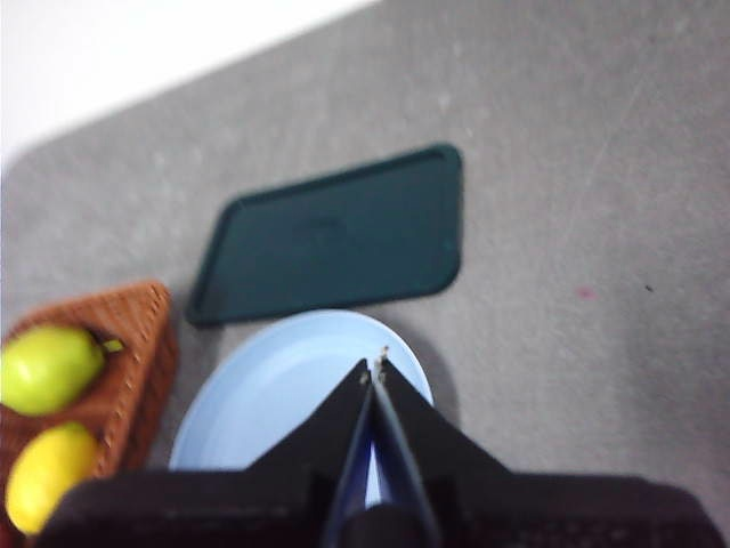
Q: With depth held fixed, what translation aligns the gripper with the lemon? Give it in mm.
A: left by 242 mm, down by 204 mm
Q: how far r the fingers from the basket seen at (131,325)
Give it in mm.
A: 421 mm
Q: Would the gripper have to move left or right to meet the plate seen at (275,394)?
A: left
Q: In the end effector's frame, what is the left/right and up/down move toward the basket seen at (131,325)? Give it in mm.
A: left by 225 mm, down by 147 mm
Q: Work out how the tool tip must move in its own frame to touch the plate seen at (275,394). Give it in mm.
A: left by 78 mm, down by 164 mm, forward by 239 mm
